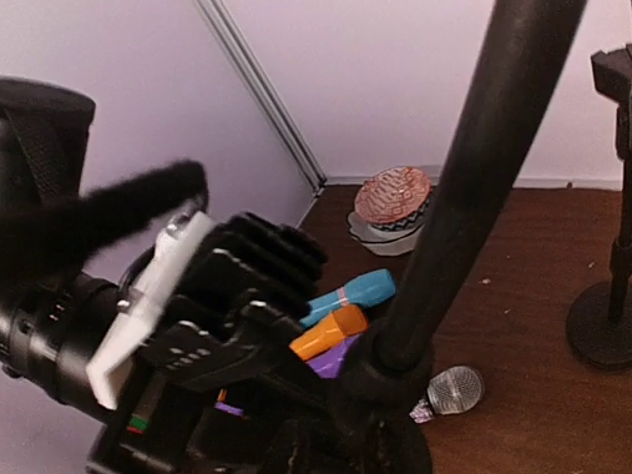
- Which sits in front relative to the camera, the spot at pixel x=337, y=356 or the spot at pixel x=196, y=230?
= spot at pixel x=196, y=230
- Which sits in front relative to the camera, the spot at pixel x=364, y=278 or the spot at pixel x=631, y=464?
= spot at pixel x=631, y=464
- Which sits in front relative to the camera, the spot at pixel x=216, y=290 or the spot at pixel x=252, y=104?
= spot at pixel x=216, y=290
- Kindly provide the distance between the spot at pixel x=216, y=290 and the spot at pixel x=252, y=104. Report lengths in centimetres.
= 70.0
